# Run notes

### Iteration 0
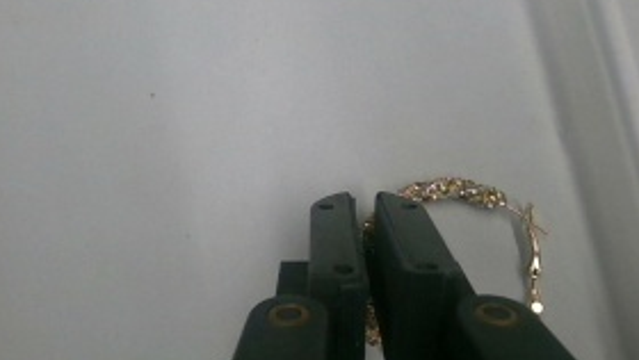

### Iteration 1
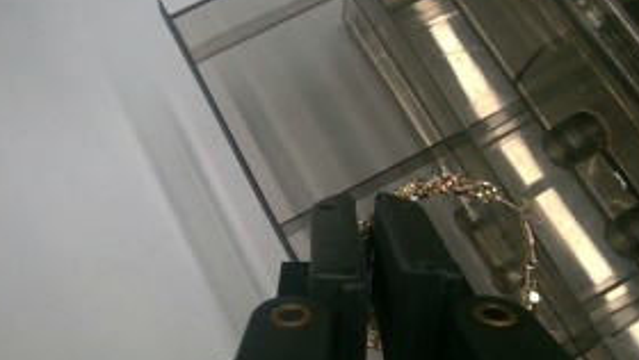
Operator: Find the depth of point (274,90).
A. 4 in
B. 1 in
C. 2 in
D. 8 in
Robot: D. 8 in
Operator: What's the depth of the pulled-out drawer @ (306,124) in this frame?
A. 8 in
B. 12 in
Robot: A. 8 in
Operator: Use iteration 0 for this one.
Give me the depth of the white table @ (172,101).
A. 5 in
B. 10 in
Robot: A. 5 in
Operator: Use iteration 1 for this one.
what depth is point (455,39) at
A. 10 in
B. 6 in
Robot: B. 6 in
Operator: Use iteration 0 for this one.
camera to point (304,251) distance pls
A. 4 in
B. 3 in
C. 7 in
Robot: A. 4 in
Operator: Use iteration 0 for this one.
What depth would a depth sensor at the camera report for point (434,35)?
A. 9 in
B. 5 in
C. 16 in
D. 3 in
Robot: B. 5 in
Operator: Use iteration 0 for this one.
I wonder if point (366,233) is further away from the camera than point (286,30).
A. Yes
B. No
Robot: B. No
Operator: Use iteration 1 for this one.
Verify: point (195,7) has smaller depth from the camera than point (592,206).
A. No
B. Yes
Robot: A. No
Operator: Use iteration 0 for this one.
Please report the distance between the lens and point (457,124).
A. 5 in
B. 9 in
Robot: A. 5 in
